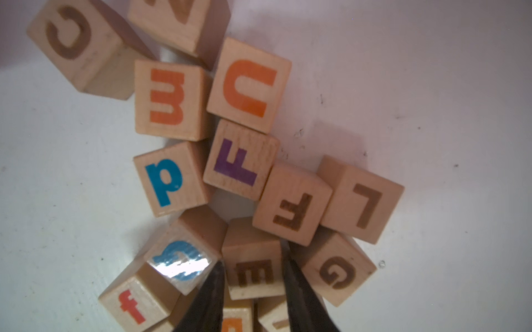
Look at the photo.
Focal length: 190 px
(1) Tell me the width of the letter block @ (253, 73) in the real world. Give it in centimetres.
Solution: Approximately 3.0 centimetres.
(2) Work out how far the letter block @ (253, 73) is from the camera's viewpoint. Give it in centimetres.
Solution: That's 8.0 centimetres.
